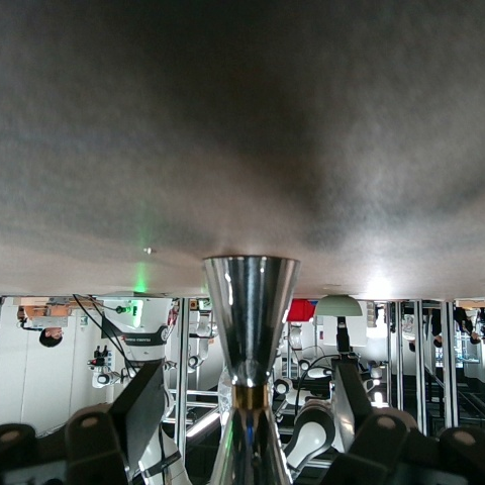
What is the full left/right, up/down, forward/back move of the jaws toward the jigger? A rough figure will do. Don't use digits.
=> right zero centimetres, up five centimetres, back one centimetre
